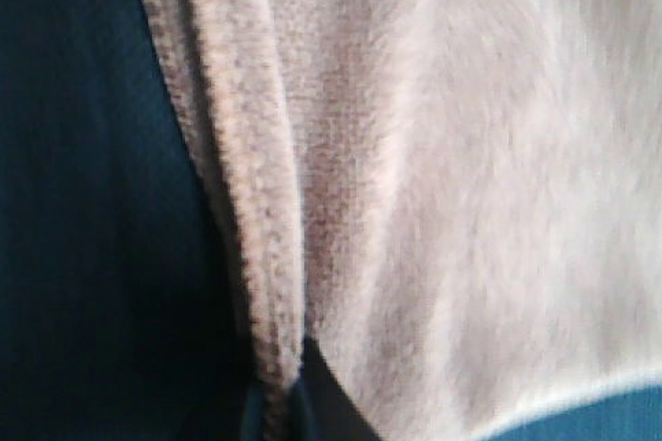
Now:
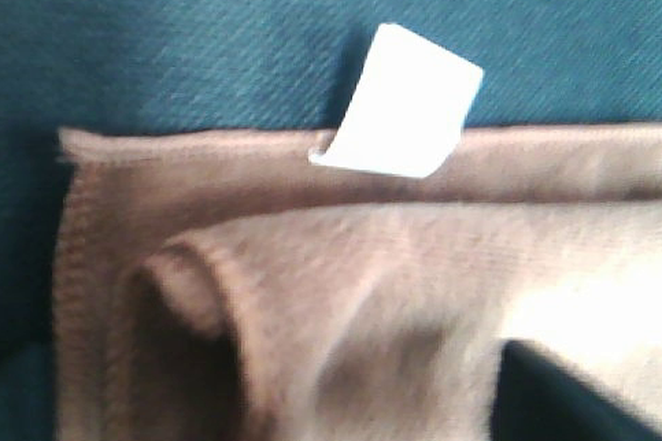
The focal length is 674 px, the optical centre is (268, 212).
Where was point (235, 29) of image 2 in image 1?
out of view
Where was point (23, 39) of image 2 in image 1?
out of view
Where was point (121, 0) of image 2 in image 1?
out of view
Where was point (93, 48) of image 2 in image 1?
out of view
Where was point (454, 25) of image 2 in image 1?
out of view
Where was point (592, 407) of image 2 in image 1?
on the gripper
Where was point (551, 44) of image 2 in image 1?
out of view
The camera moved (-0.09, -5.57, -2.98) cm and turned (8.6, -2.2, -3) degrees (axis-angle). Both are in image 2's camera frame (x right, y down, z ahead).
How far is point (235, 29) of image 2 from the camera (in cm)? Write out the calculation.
Match in image 1: out of view, so can't triangulate
Estimated depth ≈ 13.4 cm
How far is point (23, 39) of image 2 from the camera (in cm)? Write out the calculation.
Match in image 1: out of view, so can't triangulate
Estimated depth ≈ 11.5 cm
